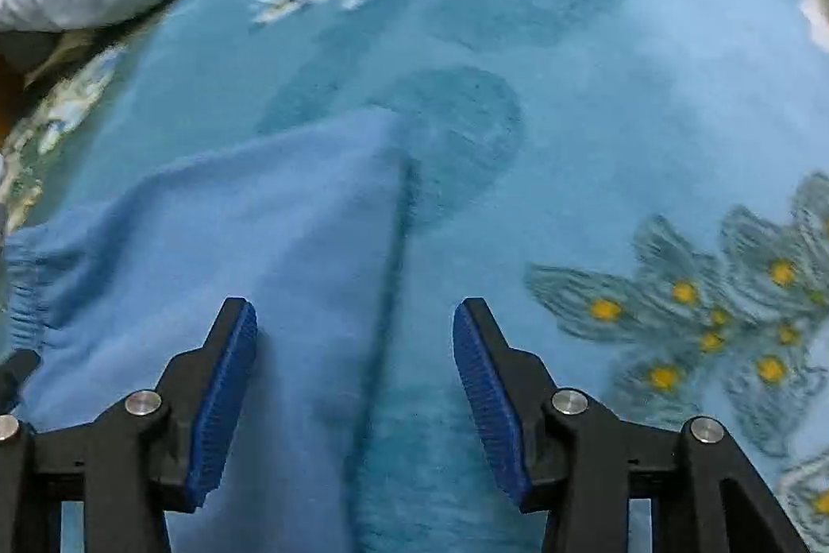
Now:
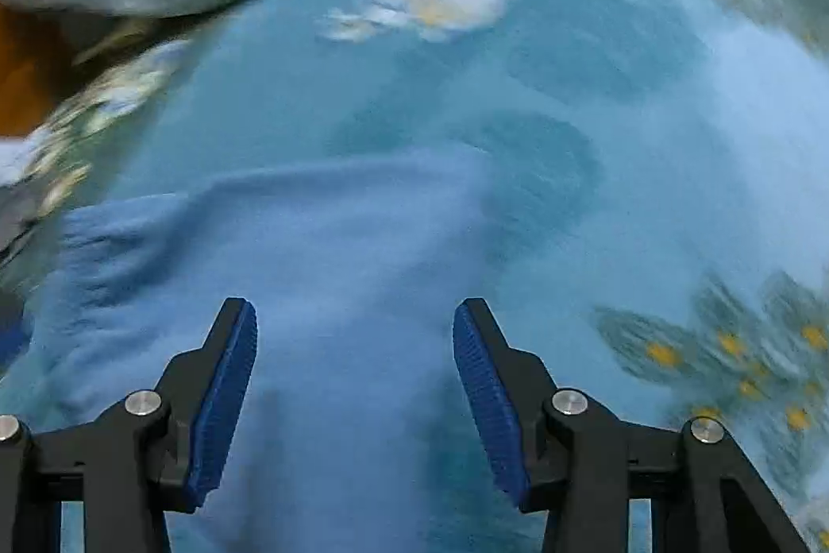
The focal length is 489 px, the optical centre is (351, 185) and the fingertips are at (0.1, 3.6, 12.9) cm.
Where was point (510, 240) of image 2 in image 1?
[432, 202]
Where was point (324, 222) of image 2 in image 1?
[248, 205]
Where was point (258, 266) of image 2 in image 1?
[187, 260]
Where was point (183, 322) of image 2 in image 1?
[121, 334]
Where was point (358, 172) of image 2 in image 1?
[280, 149]
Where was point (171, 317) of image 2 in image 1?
[110, 329]
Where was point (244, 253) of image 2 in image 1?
[172, 250]
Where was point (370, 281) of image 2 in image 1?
[289, 259]
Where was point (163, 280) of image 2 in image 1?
[103, 291]
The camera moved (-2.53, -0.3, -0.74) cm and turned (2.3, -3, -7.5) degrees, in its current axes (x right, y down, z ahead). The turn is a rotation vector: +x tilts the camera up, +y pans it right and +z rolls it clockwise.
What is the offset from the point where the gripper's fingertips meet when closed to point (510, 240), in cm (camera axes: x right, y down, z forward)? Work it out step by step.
Match in image 1: (432, 202)
Lens distortion: too large to triangulate
Depth ≈ 19.7 cm
Right of the camera ≈ 6.7 cm
Down from the camera ≈ 2.3 cm
From the fingertips = (right, down, depth) − fingertips = (6.7, 2.3, 19.7) − (0.1, 3.6, 12.9) = (6.6, -1.3, 6.8) cm
Between the fingers? no
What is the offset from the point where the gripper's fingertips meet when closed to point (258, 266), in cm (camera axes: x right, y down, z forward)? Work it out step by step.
Match in image 1: (187, 260)
Lens distortion: too large to triangulate
Depth ≈ 21.1 cm
Right of the camera = (x − centre x) × depth ÷ focal length = (258 − 351) × 21.1 ÷ 489 = -4.0 cm
Down from the camera = (y − centre y) × depth ÷ focal length = (266 − 185) × 21.1 ÷ 489 = 3.5 cm
From the fingertips = (right, down, depth) − fingertips = (-4.0, 3.5, 21.1) − (0.1, 3.6, 12.9) = (-4.1, -0.1, 8.2) cm
Between the fingers? no
